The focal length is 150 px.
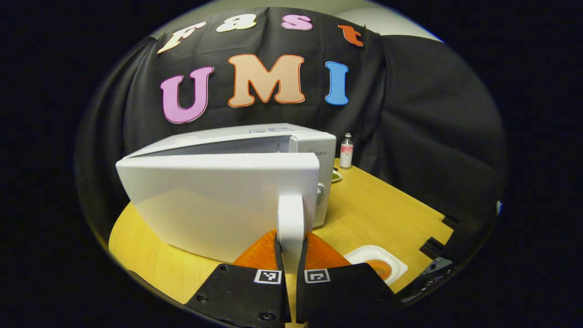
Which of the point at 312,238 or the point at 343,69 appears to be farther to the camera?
the point at 343,69

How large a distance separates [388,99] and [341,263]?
1.014 m

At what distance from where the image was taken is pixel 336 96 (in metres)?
0.653

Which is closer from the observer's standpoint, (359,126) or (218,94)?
(218,94)

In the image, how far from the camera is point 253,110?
58.5cm

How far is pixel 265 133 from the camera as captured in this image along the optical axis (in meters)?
0.230

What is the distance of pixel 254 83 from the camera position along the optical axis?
52.3 centimetres

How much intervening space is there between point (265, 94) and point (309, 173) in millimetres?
593

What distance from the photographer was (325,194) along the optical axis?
0.275 meters

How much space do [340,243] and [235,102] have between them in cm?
67.3

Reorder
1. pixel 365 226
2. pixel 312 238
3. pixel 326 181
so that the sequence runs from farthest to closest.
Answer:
1. pixel 365 226
2. pixel 326 181
3. pixel 312 238

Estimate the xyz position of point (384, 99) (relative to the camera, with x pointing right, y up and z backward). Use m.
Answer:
(0.608, 0.495, -0.709)

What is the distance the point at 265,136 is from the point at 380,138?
2.957 feet

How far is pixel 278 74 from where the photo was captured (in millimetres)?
532

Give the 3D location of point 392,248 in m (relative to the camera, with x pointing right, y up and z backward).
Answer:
(0.234, -0.216, -0.223)

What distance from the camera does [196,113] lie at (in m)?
0.506

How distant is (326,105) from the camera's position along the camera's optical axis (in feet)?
2.192

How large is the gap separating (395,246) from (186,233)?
0.416 meters

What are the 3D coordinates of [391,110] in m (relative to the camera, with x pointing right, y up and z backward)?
(0.632, 0.403, -0.699)

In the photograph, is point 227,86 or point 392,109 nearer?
point 227,86

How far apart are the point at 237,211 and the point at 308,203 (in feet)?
0.219

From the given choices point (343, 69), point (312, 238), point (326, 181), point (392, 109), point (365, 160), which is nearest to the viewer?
point (312, 238)

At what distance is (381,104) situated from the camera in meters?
0.724
